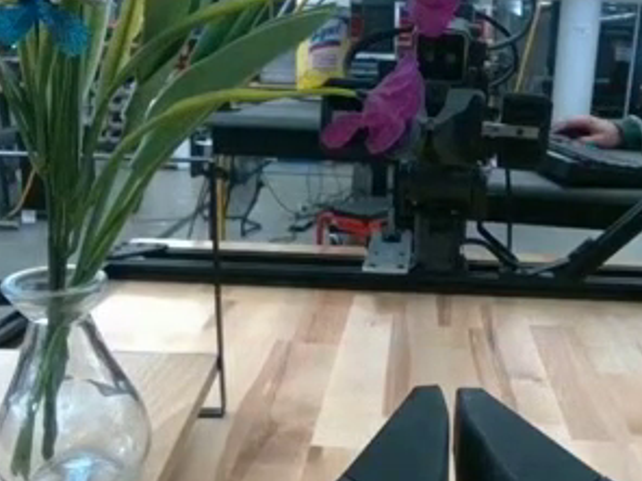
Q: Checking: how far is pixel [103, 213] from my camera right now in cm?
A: 37.5
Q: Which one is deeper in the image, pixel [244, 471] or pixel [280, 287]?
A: pixel [280, 287]
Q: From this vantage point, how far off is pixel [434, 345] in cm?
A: 61.7
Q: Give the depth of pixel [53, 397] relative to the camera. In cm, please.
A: 36.6
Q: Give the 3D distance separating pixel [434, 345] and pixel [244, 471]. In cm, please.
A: 23.5
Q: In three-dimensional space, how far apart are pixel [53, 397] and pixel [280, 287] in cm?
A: 41.2
